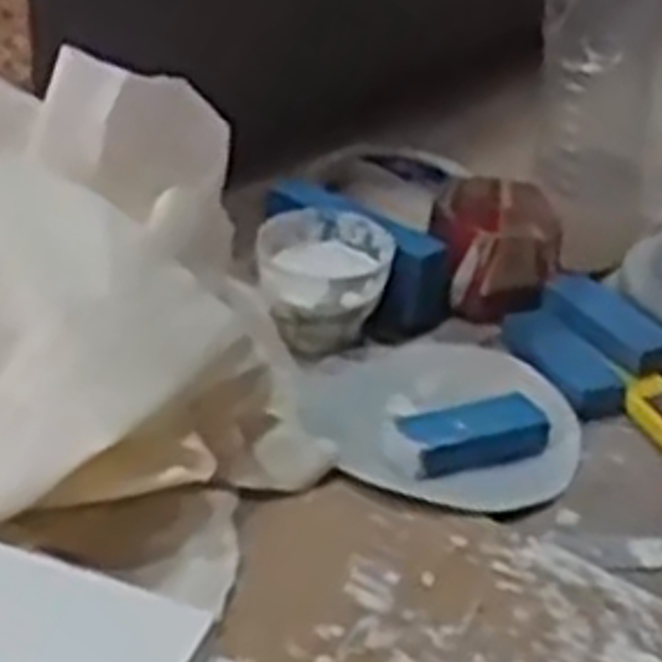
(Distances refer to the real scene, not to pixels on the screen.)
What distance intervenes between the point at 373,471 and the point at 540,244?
0.162 m

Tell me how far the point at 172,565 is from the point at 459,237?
232 millimetres

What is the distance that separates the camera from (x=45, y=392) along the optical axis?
0.525 meters

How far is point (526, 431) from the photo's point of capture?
649 mm

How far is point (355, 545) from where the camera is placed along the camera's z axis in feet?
1.925

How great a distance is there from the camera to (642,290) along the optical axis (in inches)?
28.50

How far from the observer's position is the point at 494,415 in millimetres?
647

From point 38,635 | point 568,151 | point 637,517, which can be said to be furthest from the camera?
point 568,151

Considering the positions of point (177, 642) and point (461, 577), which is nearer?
point (177, 642)

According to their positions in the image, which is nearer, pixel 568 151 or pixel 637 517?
pixel 637 517

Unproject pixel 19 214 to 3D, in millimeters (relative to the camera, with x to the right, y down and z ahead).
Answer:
(-114, -43, 557)

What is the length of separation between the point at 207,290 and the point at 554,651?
18.0cm

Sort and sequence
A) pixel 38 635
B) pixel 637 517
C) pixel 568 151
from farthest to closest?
pixel 568 151, pixel 637 517, pixel 38 635

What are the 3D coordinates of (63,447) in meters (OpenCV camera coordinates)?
(-0.089, 0.039, 0.517)

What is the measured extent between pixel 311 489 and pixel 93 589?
13.2 cm

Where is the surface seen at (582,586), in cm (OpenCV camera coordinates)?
(9.4, 9.5, 57.6)

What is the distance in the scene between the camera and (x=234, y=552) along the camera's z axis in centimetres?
57.6

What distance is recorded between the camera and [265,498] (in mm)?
603

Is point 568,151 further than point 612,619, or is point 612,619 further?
point 568,151

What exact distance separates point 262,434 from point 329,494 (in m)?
0.042

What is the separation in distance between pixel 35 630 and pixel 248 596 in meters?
0.093

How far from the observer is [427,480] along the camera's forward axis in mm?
615

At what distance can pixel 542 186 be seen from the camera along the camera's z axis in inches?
29.68
